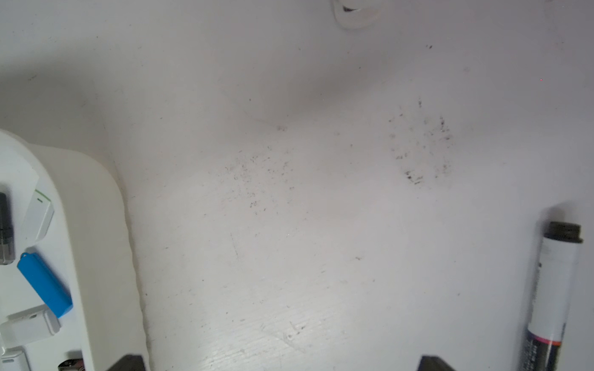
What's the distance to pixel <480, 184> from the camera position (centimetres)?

19 centimetres

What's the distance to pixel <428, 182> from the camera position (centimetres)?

19 centimetres

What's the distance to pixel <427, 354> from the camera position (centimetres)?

19 centimetres

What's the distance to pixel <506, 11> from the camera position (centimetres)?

18 centimetres

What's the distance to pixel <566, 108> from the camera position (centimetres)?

18 centimetres

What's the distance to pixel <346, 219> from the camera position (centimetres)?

19 centimetres

